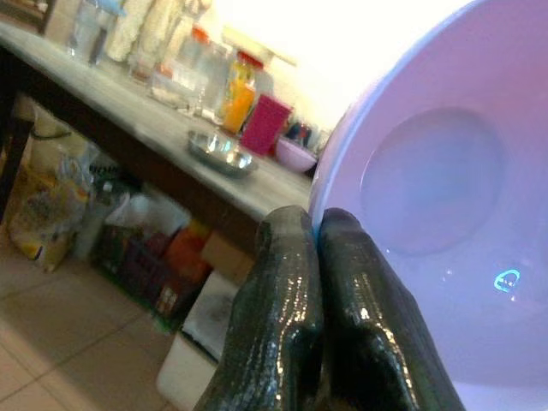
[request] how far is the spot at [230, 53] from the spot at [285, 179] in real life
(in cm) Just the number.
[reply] 58.9
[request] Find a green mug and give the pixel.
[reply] green mug not visible
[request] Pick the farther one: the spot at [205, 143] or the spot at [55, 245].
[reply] spot at [55, 245]
